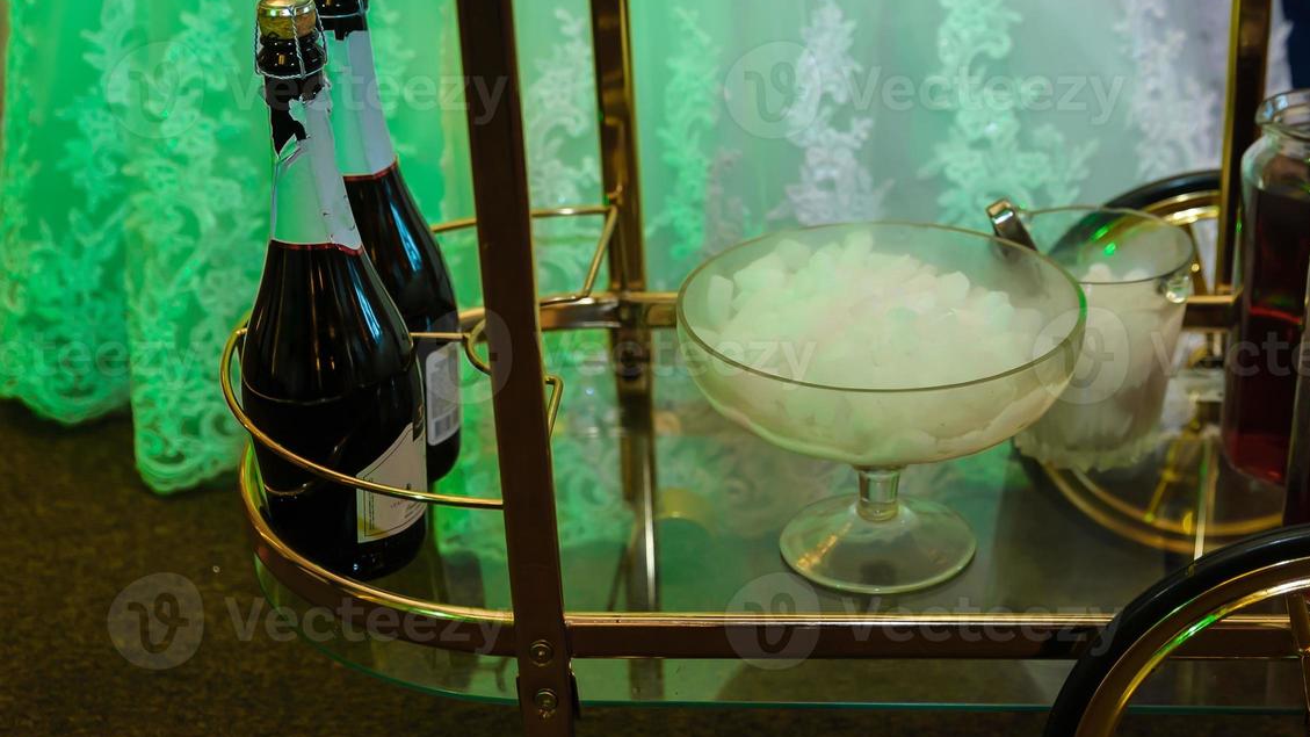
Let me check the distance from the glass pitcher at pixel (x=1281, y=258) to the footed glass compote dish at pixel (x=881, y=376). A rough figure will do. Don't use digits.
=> Twenty-five centimetres.
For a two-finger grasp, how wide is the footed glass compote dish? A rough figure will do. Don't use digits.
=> Twenty centimetres.
